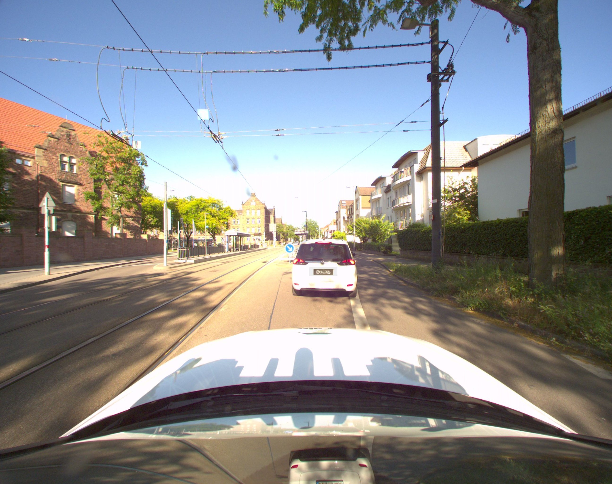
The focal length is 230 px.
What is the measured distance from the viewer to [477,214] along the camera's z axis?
722 inches

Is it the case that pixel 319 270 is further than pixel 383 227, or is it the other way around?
pixel 383 227

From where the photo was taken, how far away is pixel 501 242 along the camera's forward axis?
30.6 feet

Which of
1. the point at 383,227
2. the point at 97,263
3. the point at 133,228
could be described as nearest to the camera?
the point at 97,263

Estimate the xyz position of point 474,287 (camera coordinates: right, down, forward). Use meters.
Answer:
(3.97, 1.11, 5.52)

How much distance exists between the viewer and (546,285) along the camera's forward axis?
3991 millimetres

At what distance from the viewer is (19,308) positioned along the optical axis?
588 cm

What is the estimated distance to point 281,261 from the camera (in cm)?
1631

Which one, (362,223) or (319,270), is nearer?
(319,270)

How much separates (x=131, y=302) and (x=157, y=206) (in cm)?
5824

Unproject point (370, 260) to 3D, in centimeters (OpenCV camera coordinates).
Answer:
(498, 161, 1885)

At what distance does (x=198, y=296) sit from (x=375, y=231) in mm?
24247

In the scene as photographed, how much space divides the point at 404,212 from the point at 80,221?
43156 millimetres

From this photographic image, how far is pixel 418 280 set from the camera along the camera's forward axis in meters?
8.37

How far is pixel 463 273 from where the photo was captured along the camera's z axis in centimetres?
636

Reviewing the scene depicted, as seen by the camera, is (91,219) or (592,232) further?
(91,219)

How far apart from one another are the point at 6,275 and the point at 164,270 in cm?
656

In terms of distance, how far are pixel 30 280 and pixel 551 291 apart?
17.4 m

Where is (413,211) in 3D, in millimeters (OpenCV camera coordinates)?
(11382, -3160, 25361)

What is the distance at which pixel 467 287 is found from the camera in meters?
5.65

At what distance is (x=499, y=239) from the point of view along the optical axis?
9.44 m

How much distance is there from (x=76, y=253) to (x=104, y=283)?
1503cm

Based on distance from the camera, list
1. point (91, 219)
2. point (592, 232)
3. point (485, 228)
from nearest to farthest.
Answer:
point (592, 232) < point (485, 228) < point (91, 219)
